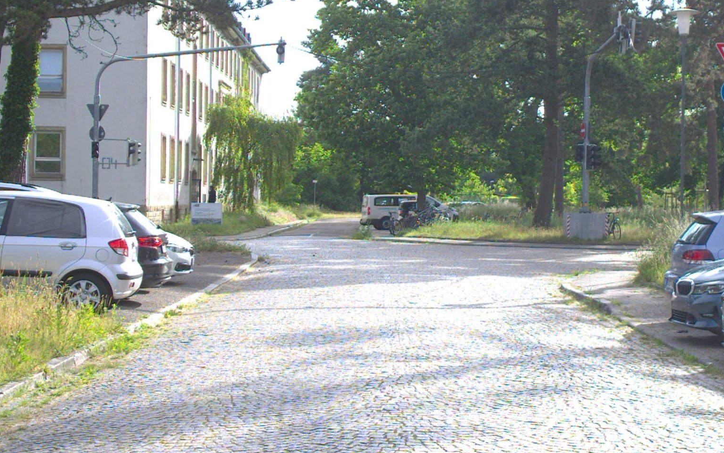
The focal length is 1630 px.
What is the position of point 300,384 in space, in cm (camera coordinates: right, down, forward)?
(-52, 130, 1348)

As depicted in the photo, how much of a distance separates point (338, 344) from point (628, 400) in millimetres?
4766

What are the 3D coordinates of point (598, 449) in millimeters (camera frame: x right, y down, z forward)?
(1489, 1397, 10242)

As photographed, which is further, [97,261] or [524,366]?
[97,261]

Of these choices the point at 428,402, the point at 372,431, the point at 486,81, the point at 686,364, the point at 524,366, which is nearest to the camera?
the point at 372,431

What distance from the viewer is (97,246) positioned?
774 inches

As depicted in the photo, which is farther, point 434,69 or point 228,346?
point 434,69

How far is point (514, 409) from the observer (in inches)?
475

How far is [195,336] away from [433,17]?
60159 mm

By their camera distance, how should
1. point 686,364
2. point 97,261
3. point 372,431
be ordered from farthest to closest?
1. point 97,261
2. point 686,364
3. point 372,431

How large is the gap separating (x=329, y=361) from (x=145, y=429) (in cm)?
471

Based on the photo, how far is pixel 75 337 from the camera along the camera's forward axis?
15356 millimetres

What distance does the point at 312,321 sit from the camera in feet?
67.7

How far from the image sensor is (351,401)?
12374mm

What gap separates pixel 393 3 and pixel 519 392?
65.0m

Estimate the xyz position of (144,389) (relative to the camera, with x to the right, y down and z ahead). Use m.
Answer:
(-1.77, 1.32, 13.26)

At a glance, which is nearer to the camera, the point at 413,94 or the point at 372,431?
the point at 372,431

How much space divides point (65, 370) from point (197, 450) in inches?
180

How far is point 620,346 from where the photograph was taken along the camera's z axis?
1860cm

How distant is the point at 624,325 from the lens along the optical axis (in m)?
21.7

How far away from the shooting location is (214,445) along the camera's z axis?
33.4 ft

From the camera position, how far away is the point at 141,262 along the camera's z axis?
19.9m

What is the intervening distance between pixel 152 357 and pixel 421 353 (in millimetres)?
2715
